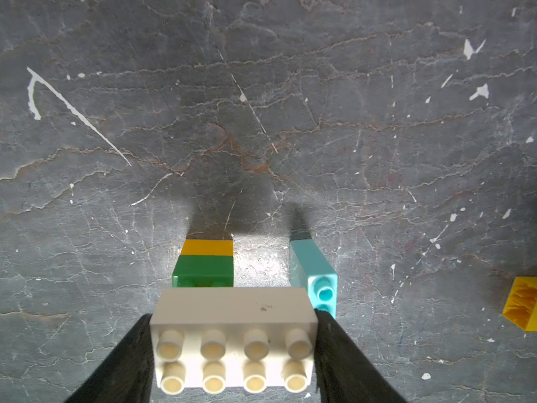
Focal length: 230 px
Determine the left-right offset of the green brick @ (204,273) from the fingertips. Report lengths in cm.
It's 1.6 centimeters to the left.
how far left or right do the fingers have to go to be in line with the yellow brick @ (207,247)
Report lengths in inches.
Maybe 0.7 inches to the left.
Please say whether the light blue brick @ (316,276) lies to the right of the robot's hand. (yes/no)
yes
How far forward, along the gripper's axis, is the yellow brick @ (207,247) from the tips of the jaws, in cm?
Approx. 5.3 centimeters.
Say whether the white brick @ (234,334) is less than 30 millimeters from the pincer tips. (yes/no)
yes
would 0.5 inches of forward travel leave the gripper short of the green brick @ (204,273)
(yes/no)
yes
